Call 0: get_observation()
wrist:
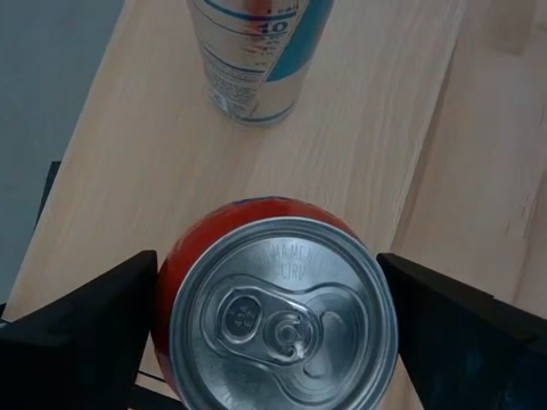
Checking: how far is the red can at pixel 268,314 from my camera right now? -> 3.5 in
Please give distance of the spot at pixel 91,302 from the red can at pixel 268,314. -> 1.6 in
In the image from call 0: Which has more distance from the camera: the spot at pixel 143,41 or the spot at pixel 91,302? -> the spot at pixel 143,41
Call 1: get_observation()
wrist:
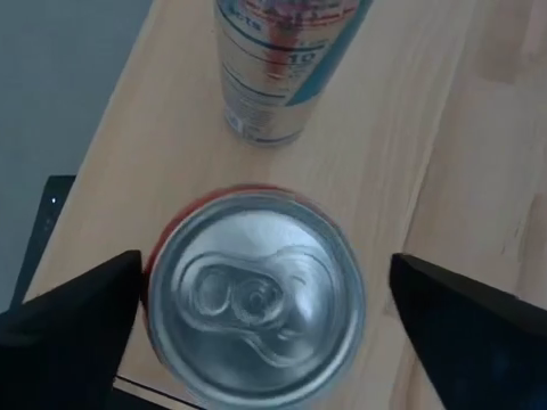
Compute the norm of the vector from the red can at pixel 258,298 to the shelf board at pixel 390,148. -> 6.2 in
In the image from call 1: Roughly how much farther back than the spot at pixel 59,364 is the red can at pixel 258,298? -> 1.6 in
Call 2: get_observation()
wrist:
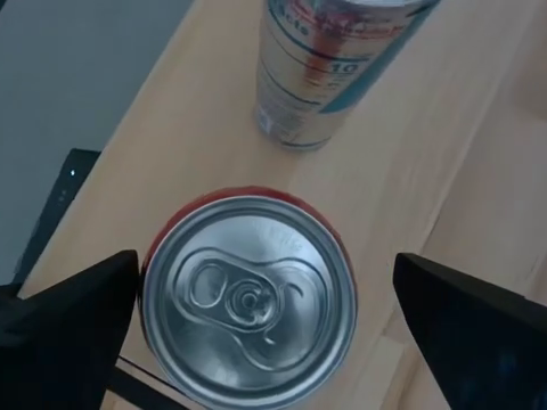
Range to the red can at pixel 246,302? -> 3.9 in
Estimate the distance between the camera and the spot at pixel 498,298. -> 3.1 in
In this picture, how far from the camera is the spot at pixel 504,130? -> 15.6 in
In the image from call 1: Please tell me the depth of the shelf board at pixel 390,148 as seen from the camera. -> 9.0 in
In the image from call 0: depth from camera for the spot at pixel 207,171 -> 8.2 in
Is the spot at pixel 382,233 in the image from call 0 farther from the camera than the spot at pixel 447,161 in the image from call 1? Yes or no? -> no
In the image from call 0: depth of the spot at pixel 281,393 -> 3.5 in
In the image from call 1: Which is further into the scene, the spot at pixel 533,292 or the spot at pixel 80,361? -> the spot at pixel 533,292
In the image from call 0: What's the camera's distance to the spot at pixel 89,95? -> 8.2 in
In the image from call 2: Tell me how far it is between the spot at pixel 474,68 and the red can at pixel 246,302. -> 8.8 in
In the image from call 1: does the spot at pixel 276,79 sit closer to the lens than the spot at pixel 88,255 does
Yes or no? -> yes
